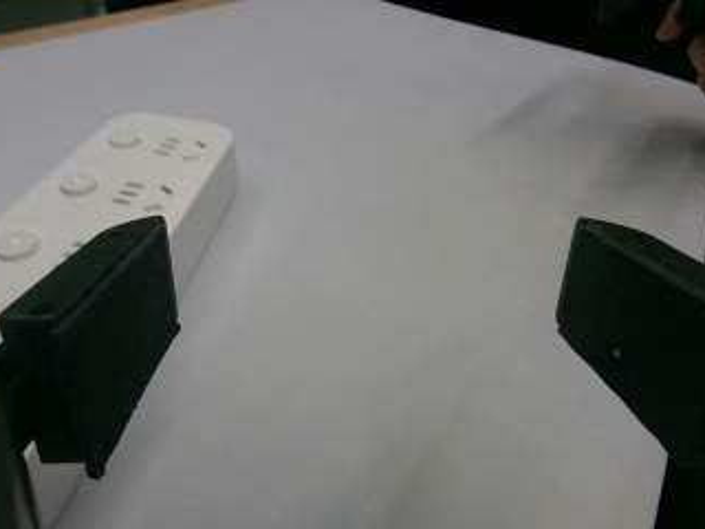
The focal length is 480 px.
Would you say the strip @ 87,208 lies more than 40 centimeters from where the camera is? nope
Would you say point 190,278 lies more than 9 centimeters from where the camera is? yep
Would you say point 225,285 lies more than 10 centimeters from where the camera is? yep
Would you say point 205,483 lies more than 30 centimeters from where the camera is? nope
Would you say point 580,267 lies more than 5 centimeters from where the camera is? yep
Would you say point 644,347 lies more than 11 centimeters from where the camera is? nope
